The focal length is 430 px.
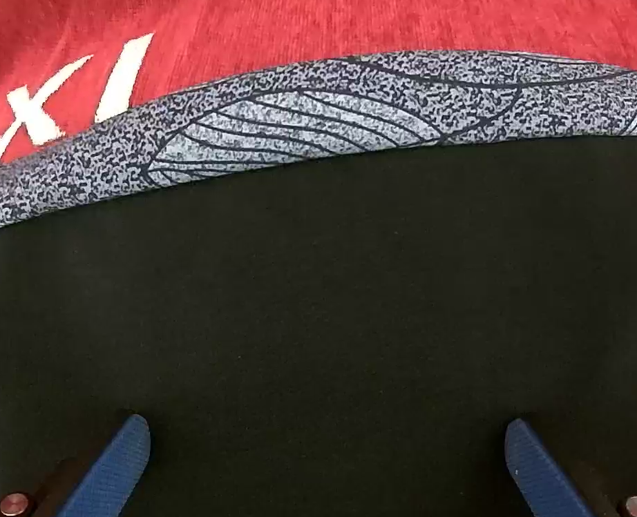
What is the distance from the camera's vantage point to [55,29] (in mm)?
171

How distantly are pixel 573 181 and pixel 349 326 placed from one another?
90 mm

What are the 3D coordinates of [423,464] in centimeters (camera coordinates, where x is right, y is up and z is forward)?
(2.8, -5.4, 10.1)

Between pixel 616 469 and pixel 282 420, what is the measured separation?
0.332 feet

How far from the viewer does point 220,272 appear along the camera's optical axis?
126 millimetres

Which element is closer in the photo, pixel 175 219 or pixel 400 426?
pixel 400 426

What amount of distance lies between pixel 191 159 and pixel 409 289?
81mm

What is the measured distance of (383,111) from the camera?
12.8cm

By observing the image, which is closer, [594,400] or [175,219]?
[594,400]

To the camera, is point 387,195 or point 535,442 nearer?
point 535,442

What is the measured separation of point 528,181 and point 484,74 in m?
0.039

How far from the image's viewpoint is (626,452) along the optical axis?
0.304 feet

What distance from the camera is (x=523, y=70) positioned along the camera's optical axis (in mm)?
125

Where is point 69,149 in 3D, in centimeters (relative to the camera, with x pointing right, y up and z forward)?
(-9.3, 4.3, 13.7)

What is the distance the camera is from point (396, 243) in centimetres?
12.3

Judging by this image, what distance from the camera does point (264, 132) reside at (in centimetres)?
13.2

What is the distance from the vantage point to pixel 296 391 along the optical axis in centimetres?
11.2

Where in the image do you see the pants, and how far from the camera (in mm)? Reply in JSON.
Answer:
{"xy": [322, 318], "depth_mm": 118}
